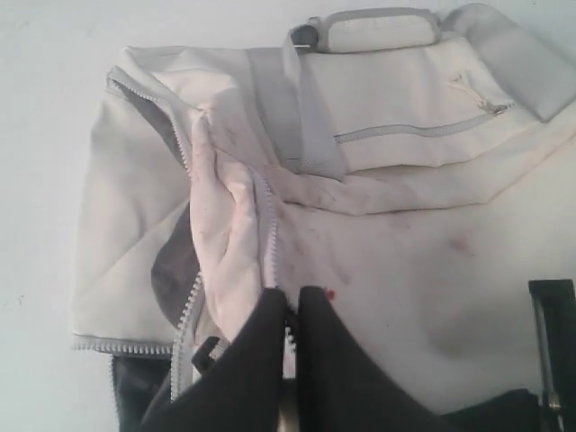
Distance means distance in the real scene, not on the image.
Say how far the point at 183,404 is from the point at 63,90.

42.6 cm

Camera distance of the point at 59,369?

33.7 cm

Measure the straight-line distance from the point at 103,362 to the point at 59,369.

3.2 cm

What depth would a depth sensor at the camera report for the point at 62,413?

32.7 cm

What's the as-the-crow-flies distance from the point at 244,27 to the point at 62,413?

38.5 cm

